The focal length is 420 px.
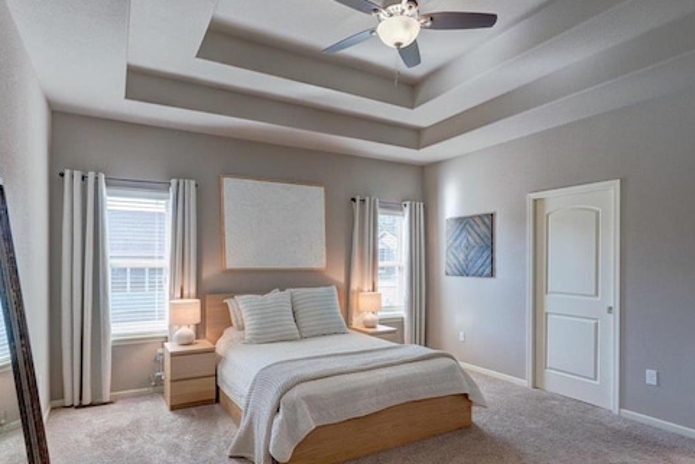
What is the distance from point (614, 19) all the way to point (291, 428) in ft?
10.3

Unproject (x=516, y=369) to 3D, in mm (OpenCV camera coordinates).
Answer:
(1790, 1462, 4465)

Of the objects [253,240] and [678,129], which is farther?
[253,240]

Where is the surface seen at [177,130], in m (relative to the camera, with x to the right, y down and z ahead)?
(-1.69, -0.99, 4.23)

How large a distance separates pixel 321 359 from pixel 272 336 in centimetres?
89

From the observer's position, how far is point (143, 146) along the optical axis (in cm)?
406

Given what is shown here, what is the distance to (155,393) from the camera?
12.9ft

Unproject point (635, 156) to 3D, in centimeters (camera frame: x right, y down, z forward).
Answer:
(238, -62, 358)

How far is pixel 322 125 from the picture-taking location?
14.2 feet

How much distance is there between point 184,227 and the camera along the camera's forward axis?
408cm

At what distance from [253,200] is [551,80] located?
2.96 meters

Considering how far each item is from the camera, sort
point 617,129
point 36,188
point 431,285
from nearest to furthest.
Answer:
point 36,188 < point 617,129 < point 431,285

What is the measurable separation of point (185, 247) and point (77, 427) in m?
1.70

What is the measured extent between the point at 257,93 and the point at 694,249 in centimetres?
375

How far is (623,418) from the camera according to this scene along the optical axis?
349 cm

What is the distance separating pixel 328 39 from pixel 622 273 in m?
3.11

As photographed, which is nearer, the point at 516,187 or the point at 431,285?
the point at 516,187

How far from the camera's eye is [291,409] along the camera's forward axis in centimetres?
251

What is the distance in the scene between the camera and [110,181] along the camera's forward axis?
3.87 meters

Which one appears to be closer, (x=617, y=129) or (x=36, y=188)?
(x=36, y=188)

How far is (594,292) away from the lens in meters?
3.87

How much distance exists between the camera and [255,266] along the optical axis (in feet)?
14.6

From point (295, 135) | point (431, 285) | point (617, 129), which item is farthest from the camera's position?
point (431, 285)
